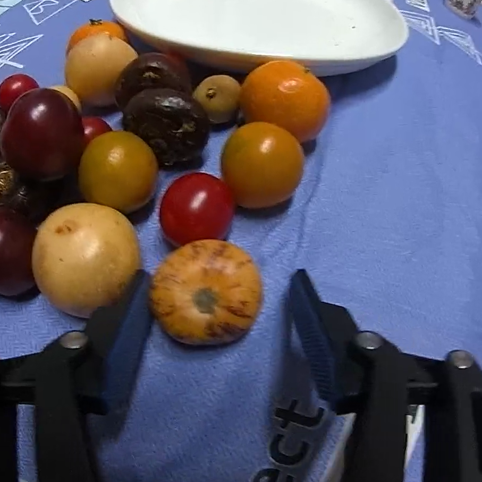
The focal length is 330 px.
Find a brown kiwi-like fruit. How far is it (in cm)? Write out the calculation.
Position in the image: (217, 97)
Endpoints: (207, 77), (234, 116)
Apparent size = √((234 - 207)² + (116 - 77)²) = 47 px
Real size ≈ 2.6 cm
Distance = focal length · real size / apparent size = 330 · 2.6 / 47 = 18.3 cm
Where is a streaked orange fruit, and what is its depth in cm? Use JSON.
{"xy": [206, 291], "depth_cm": 10.4}
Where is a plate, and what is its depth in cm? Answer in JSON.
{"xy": [257, 7], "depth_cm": 26.5}
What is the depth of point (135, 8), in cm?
23.8
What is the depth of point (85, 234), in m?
0.106
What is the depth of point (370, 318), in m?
0.123
